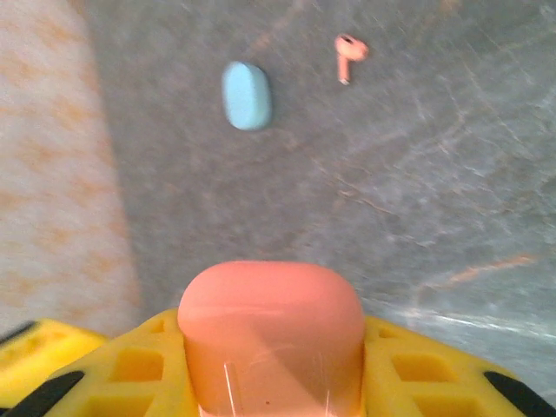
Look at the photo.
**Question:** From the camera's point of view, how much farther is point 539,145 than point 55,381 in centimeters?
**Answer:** 13.1 cm.

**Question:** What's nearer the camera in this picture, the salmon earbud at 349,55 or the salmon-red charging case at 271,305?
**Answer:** The salmon-red charging case.

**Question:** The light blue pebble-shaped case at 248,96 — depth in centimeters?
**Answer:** 30.5 cm.

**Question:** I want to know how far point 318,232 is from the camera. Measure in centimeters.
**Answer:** 30.8 cm.

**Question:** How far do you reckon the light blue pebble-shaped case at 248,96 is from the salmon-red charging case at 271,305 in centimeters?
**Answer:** 26.3 cm.

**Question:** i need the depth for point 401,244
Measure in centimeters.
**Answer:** 25.7 cm.

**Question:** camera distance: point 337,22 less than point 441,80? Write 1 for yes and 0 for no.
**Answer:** 0

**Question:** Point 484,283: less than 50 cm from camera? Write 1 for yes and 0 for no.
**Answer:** 1

